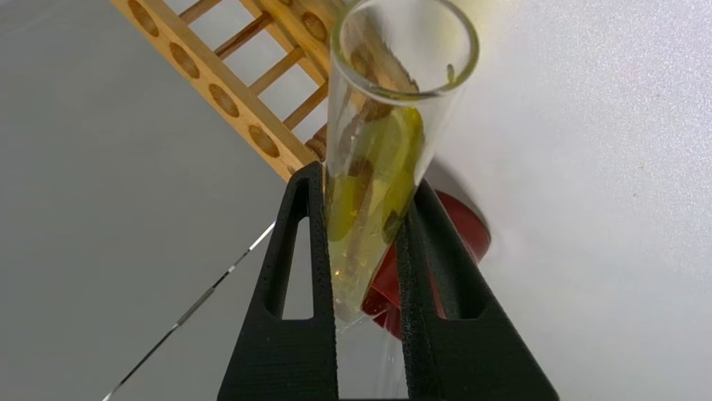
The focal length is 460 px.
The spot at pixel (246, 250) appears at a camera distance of 43.9 cm.
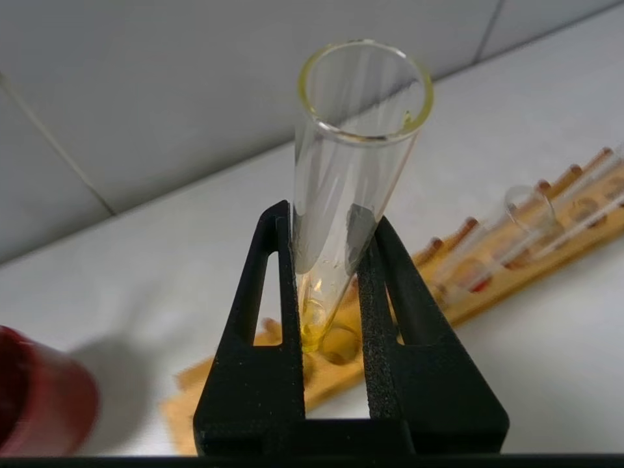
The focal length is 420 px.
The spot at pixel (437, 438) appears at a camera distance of 6.7 cm.
